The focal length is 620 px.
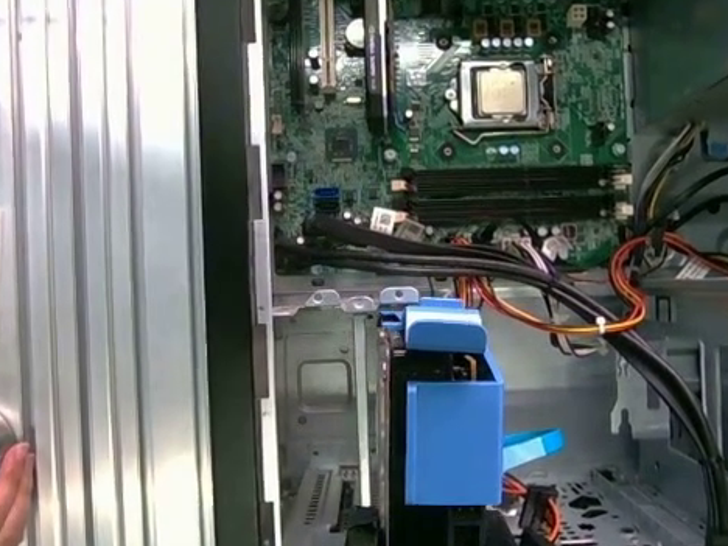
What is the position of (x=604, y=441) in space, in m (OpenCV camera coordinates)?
(0.171, 0.119, 0.424)

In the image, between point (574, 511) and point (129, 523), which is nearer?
point (574, 511)

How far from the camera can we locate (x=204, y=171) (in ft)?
0.85

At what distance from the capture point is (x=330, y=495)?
0.36m

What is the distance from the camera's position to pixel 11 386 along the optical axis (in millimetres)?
432

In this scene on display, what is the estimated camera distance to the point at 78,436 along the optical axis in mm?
432

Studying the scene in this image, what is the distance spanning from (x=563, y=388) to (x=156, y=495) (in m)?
0.29

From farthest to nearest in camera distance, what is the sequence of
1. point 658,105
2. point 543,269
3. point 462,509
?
point 658,105, point 543,269, point 462,509

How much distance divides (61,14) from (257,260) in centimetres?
29.8

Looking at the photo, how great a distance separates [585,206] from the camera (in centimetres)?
40.9

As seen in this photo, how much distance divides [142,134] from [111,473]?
237 millimetres

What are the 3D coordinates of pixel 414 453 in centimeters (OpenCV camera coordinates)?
(1.0, 3.5, 11.9)

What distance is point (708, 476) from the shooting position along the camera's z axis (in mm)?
289

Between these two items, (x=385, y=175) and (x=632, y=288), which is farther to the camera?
(x=385, y=175)

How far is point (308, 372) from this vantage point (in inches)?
16.80

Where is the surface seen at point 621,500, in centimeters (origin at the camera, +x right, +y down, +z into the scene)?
(16.2, 14.3, 37.3)

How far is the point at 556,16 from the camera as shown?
0.42 meters

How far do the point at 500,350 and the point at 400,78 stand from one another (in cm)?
19.9

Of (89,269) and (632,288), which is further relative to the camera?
(89,269)

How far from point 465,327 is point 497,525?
0.04 m

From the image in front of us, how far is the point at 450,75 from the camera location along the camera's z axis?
1.369 ft

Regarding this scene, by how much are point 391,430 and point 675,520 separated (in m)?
0.29

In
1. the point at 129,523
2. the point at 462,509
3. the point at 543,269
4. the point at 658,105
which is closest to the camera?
the point at 462,509
